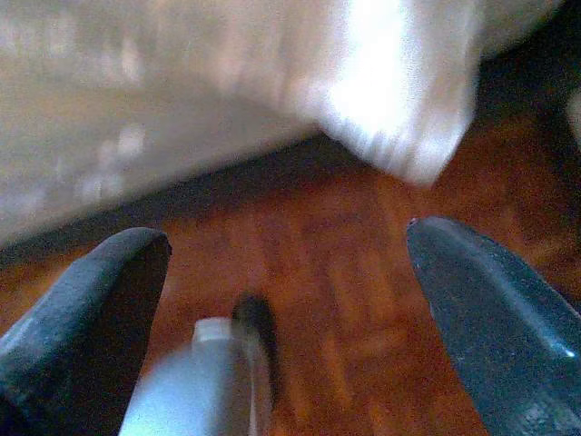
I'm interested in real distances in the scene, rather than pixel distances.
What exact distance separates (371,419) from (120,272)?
2.399ft

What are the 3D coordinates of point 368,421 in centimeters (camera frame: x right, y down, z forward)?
(14.5, 38.3, 67.6)

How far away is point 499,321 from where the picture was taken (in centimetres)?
6.6

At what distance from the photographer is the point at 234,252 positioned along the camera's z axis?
696 mm

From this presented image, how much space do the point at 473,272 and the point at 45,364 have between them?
0.253ft

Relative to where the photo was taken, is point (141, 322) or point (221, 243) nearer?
point (141, 322)

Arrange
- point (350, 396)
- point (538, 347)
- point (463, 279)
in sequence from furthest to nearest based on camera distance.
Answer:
point (350, 396) → point (463, 279) → point (538, 347)

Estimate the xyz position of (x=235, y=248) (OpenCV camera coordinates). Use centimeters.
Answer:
(-10.5, 6.2, 69.6)

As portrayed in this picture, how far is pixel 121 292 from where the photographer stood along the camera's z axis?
72 mm

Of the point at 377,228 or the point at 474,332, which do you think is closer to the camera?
the point at 474,332

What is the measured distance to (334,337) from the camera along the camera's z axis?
0.686m

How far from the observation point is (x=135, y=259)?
0.259 ft

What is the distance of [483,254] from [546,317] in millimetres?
17

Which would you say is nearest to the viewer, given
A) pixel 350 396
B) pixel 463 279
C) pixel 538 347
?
pixel 538 347

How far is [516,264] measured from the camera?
0.069 metres

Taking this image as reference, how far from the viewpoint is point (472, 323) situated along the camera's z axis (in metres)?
0.074

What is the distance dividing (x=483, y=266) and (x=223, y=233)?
65.0 centimetres

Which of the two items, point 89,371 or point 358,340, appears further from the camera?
point 358,340

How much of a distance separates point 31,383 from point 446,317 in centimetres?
8.0

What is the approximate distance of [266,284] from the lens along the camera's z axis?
69.6 centimetres

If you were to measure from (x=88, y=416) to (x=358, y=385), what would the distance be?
69.8 centimetres

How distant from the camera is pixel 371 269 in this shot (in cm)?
68.5

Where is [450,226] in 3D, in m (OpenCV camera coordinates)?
(0.038, 0.003, 0.087)
